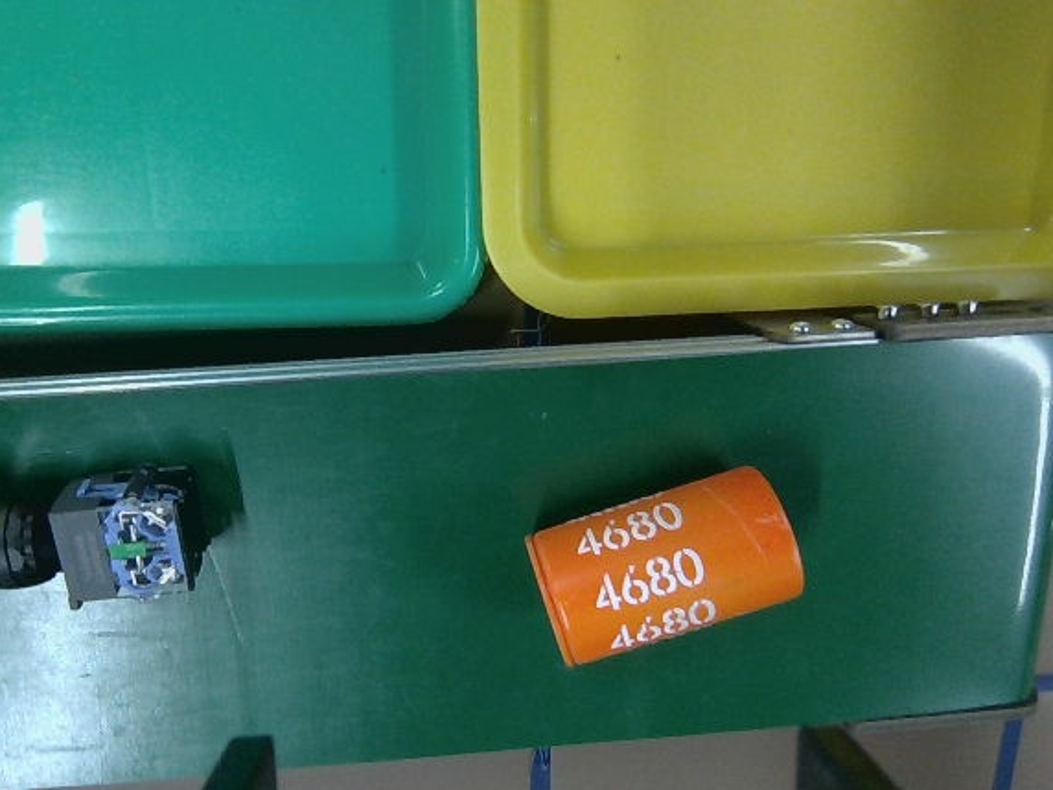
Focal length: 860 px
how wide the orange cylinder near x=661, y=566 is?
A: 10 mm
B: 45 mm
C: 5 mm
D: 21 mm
B
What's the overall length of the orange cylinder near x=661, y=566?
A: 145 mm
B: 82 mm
B
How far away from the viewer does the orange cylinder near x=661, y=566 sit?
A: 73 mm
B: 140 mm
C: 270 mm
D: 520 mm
C
